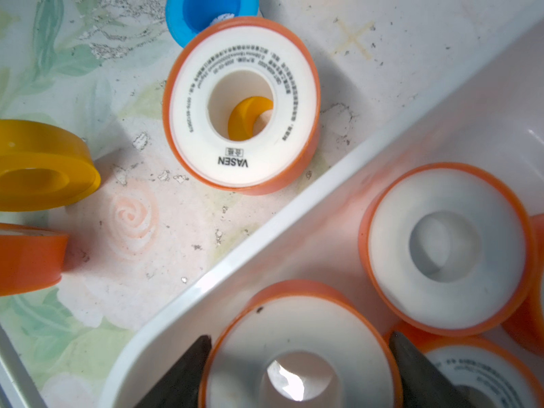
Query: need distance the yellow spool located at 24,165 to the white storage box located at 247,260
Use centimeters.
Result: Just about 13 centimeters.
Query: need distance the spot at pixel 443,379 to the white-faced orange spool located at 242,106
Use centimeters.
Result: Just about 14 centimeters.
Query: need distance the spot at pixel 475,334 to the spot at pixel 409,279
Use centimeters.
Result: Just about 3 centimeters.
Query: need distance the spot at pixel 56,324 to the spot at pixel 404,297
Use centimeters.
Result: Just about 21 centimeters.
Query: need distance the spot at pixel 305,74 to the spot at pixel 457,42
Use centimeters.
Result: Just about 11 centimeters.
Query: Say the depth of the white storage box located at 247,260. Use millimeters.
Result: About 80 millimeters.
